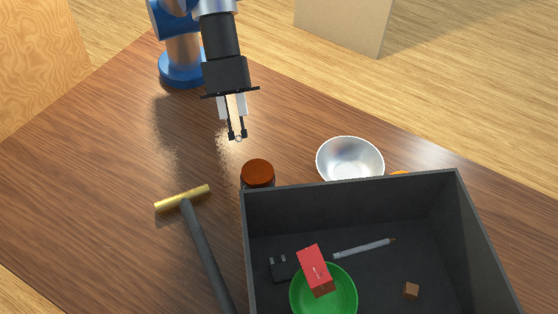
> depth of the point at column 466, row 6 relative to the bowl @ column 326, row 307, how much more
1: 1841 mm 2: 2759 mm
1
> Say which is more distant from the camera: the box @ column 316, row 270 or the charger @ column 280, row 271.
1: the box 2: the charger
2
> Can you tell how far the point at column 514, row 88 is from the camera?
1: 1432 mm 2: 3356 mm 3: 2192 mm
3
